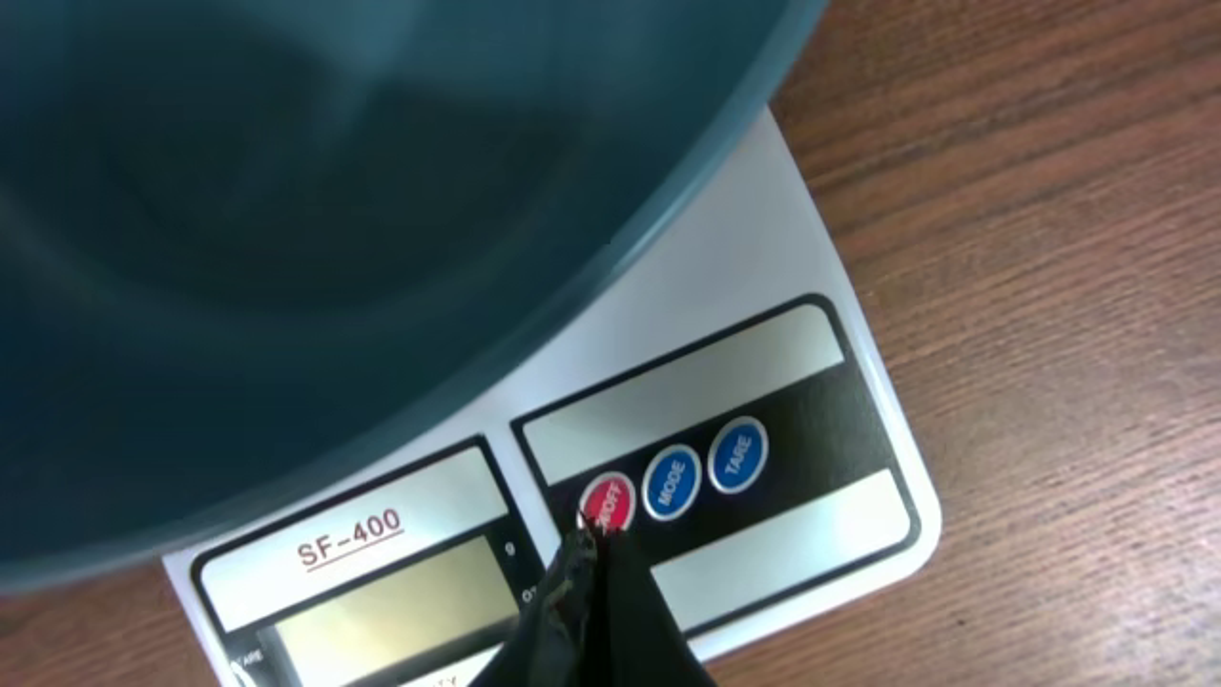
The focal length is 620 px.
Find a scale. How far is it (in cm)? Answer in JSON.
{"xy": [697, 420], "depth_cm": 12.4}
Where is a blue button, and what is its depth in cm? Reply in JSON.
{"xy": [739, 445], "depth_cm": 12.4}
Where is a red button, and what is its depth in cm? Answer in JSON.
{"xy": [607, 499], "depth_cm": 12.5}
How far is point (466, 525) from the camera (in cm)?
12.6
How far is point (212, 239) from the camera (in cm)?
11.3
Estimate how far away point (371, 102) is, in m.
0.115
